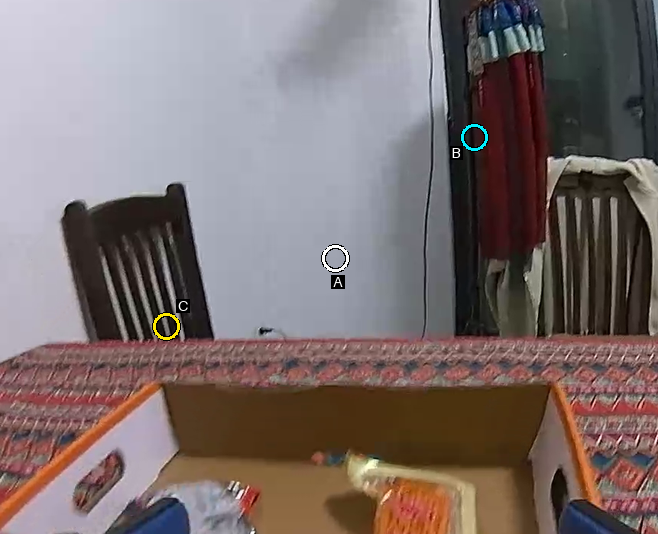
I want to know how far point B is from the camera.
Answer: 1.56m, roughly.
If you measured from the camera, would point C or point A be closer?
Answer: Point C.
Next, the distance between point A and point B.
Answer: About 0.70m.
